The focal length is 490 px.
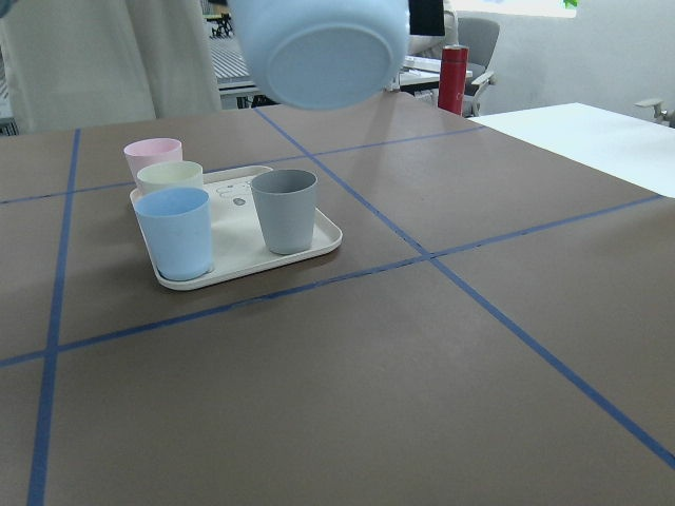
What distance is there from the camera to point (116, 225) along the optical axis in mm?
655

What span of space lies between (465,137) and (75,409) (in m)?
0.813

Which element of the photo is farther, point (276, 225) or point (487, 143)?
point (487, 143)

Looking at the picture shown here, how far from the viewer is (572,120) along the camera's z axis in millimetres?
1408

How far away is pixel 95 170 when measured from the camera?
2.762 ft

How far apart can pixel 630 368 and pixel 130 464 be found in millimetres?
396

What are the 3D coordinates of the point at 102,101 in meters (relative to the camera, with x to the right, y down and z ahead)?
(-0.756, -0.480, 1.561)

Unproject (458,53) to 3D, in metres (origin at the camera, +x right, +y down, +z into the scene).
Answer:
(0.285, -0.473, 1.162)

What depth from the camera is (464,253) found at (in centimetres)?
57.5

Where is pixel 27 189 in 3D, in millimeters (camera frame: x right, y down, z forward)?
(-492, -99, 771)

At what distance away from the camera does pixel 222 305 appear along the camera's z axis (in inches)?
19.44

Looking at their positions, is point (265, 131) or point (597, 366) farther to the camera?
point (265, 131)

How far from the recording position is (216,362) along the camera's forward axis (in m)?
0.422

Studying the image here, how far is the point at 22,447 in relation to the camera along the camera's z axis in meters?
0.348

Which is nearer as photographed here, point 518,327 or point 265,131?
point 518,327

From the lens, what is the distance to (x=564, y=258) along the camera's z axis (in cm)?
55.9

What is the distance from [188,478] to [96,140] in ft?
2.811

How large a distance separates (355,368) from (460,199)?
1.241ft

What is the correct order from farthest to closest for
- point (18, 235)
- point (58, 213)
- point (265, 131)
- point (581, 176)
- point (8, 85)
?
point (8, 85), point (265, 131), point (581, 176), point (58, 213), point (18, 235)

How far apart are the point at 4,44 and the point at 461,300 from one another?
62.65 inches

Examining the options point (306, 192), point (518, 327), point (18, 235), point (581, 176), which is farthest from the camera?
point (581, 176)

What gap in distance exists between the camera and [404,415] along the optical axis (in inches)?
14.47

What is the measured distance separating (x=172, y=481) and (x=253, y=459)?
0.177 feet
